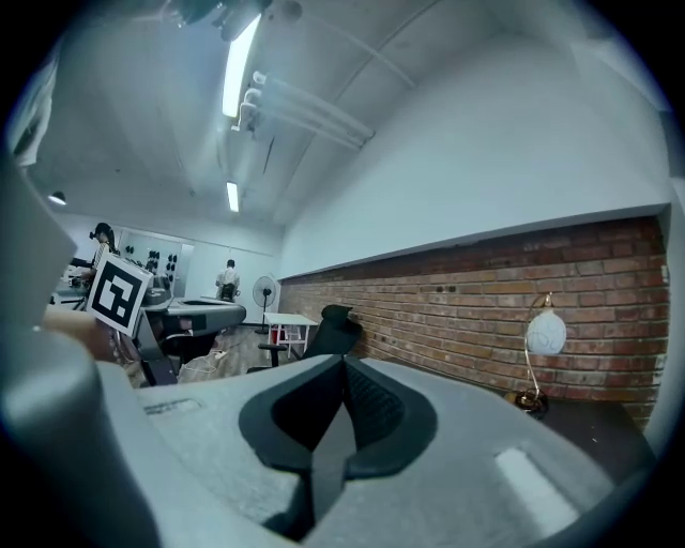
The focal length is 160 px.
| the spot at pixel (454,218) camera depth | 26.5 inches |
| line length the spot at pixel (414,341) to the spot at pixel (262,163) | 124.7 inches |
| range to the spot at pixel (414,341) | 35.0 inches |
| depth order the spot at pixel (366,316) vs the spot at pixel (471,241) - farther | the spot at pixel (366,316) |
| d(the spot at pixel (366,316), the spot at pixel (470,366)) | 32.4 inches |
